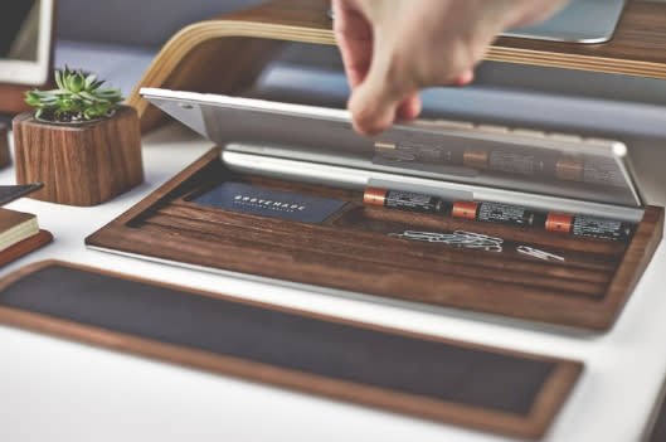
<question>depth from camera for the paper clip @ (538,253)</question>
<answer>approximately 64 cm</answer>
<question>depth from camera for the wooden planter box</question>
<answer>approximately 69 cm</answer>
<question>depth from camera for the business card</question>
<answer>approximately 70 cm</answer>
